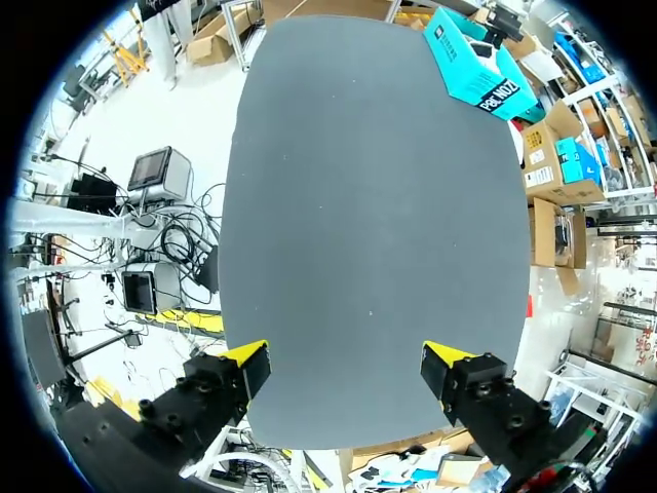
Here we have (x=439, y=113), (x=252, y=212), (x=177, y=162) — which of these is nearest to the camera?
(x=252, y=212)

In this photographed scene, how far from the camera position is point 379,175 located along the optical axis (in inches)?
13.72

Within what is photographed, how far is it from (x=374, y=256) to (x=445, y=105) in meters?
0.405

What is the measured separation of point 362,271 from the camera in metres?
0.349

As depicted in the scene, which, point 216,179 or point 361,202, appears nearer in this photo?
point 361,202

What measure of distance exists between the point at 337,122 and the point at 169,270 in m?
0.999

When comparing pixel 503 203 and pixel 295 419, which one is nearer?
pixel 295 419

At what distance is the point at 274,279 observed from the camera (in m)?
0.333

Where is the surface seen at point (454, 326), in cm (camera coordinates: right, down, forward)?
(22.2, 12.7, 37.6)

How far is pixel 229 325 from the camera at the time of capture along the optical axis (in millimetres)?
325

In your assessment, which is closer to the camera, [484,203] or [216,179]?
[484,203]

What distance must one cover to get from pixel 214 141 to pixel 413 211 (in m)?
1.146

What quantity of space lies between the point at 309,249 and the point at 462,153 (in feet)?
1.240

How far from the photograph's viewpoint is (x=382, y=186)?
1.147 feet

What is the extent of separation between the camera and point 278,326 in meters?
0.335

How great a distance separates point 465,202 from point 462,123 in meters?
0.207

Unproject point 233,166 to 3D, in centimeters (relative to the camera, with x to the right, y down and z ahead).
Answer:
(-19.2, -16.7, 31.8)

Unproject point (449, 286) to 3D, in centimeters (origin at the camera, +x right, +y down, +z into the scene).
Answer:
(20.1, 4.5, 37.1)

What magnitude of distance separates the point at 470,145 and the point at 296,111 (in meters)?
0.381

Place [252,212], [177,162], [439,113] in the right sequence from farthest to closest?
1. [177,162]
2. [439,113]
3. [252,212]

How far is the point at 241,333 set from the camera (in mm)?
328

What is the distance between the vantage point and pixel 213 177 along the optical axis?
0.905 metres

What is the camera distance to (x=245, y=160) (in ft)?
1.053
